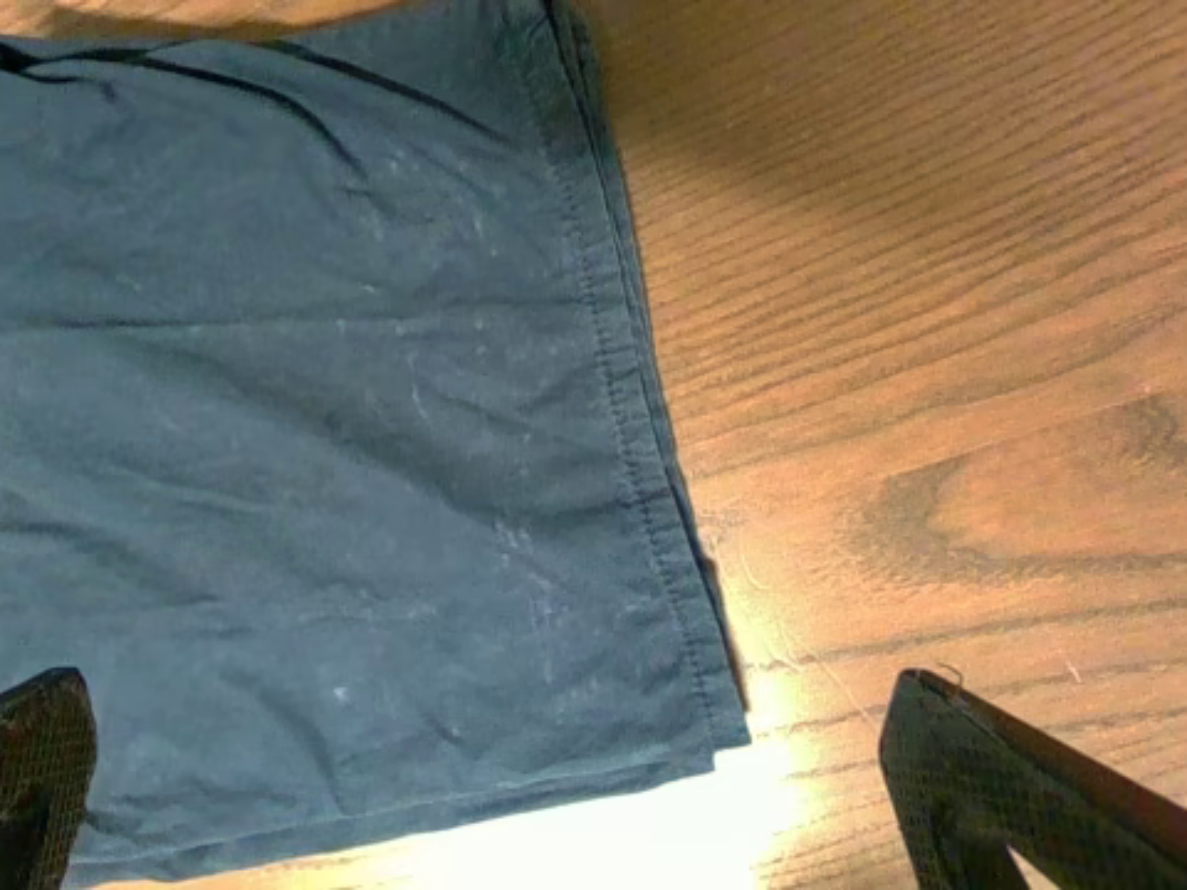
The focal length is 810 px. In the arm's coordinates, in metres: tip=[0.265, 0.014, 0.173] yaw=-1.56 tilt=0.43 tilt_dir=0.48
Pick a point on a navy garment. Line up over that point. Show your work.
Navy garment: pixel (191, 428)
Spot straight below the gripper: (597, 515)
Gap right in the image: about -0.156 m
Gap up in the image: about 0.029 m
Image right, in the arm's axes = (cos(yaw), sin(yaw)) = (cos(-1.56), sin(-1.56)) = (0.011, -1.000)
Image up, in the arm's axes = (-sin(yaw), cos(yaw)) = (1.000, 0.011)
Move = gap right * image right + gap up * image up = -0.156 * (0.011, -1.000) + 0.029 * (1.000, 0.011) = (0.027, 0.156) m
New position = tip + move = (0.265, 0.014) + (0.027, 0.156) = (0.292, 0.170) m
Length of the move = sqrt(0.027^2 + 0.156^2) = 0.158 m
Lined up before moving (within 0.02 m)? 0.158 >= 0.02, so no
